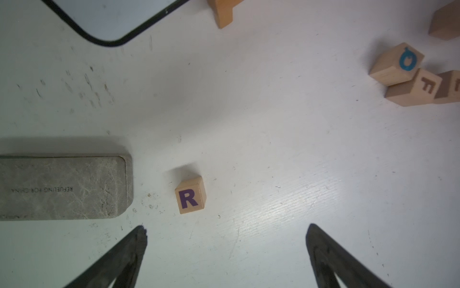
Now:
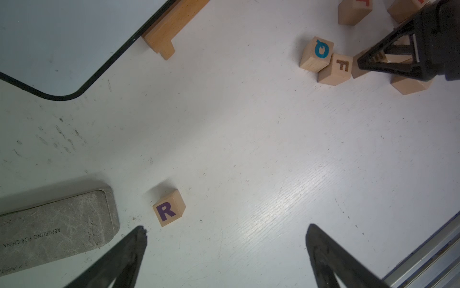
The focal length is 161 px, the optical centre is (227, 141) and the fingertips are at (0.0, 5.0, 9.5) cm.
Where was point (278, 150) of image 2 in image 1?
[319, 163]
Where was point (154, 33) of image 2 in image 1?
out of view
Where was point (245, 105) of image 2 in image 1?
[296, 103]
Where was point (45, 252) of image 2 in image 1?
[54, 208]
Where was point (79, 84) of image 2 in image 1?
[125, 31]
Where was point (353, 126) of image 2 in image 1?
[411, 158]
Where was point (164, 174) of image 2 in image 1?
[191, 156]
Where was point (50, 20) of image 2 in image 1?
out of view
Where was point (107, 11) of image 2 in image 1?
out of view
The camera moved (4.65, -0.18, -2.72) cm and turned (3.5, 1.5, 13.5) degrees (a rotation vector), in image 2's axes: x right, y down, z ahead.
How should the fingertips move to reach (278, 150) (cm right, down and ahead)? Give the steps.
Match in image 1: (319, 163)
Lens distortion: small
Corrected for the turn = (319, 163) rotated by (-3.5, -1.5, -13.5) degrees = (318, 151)
Shift in x = 318 − 278 = 40 px
Pixels from centre = 318 − 227 = 91 px
Depth = (focal length × move right − pixels from centre × move ahead) ÷ shift = (161 × 4.65 − 91 × (-2.72)) ÷ 40 = (748.65 − (-247.52)) ÷ 40 = 996.17 ÷ 40 = 24.9 cm
Right of the camera = (x − centre x) × depth ÷ focal length = (278 − 227) × 24.9 ÷ 161 = 7.9 cm
Down from the camera = (y − centre y) × depth ÷ focal length = (150 − 141) × 24.9 ÷ 161 = 1.4 cm
From the fingertips = (right, down, depth) − fingertips = (7.9, 1.4, 24.9) − (0.0, 5.0, 9.5) = (7.9, -3.6, 15.4) cm
Is that point where the fingertips would close? no
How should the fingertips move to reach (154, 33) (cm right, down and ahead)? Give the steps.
Match in image 1: out of view, so can't triangulate
Depth by eye ≈ 18.0 cm
Right of the camera ≈ -8.1 cm
Down from the camera ≈ -11.4 cm
From the fingertips = (right, down, depth) − fingertips = (-8.1, -11.4, 18.0) − (0.0, 5.0, 9.5) = (-8.1, -16.4, 8.5) cm
Is that point where the fingertips would close? no
